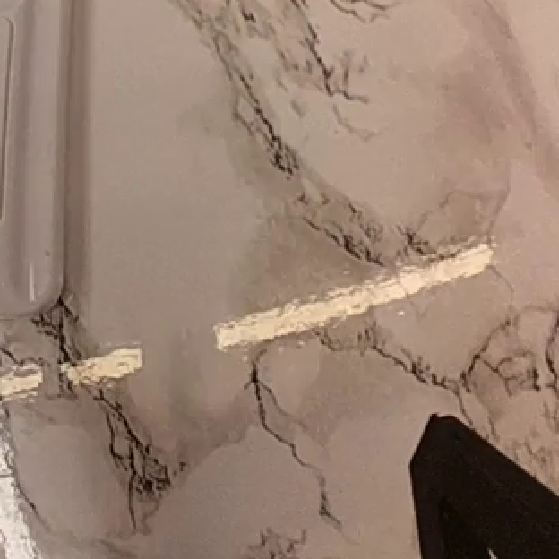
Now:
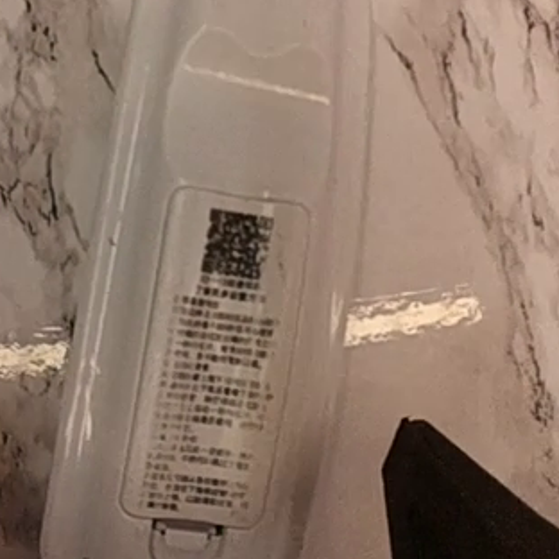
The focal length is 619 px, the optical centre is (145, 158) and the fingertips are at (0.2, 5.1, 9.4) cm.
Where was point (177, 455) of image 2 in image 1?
out of view
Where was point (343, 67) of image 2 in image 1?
out of view
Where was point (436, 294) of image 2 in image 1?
[158, 80]
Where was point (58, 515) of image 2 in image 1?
out of view
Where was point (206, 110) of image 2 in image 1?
out of view
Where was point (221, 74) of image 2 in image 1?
out of view
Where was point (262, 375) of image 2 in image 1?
out of view
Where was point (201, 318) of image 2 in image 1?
out of view
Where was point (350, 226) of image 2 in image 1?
[50, 28]
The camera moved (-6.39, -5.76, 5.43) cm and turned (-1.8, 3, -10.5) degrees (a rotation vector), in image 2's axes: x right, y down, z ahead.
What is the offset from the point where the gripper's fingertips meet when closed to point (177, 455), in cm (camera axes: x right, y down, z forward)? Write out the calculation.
Same point in image 1: out of view, so can't triangulate
Depth by eye ≈ 9.2 cm
Right of the camera ≈ 0.5 cm
Down from the camera ≈ 4.8 cm
From the fingertips = (right, down, depth) - fingertips = (0.5, 4.8, 9.2) - (0.2, 5.1, 9.4) = (0.3, -0.3, -0.2) cm
Between the fingers? yes
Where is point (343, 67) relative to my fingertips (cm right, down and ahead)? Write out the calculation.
Same point in image 1: out of view, so can't triangulate
Depth by eye ≈ 11.3 cm
Right of the camera ≈ 3.8 cm
Down from the camera ≈ -1.7 cm
From the fingertips = (right, down, depth) - fingertips = (3.8, -1.7, 11.3) - (0.2, 5.1, 9.4) = (3.6, -6.8, 1.9) cm
Between the fingers? no
